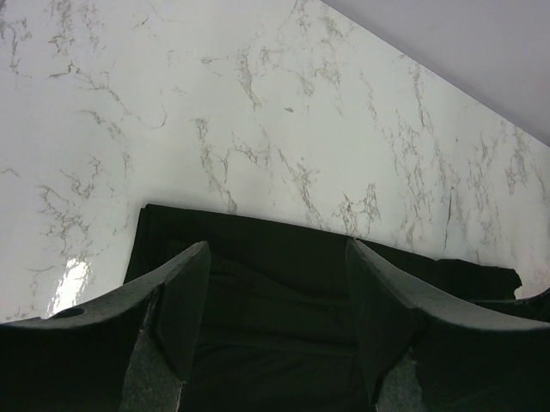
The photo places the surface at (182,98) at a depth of 357 millimeters.
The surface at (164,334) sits 93 millimeters from the camera.
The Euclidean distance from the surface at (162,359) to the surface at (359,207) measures 378 millimeters.
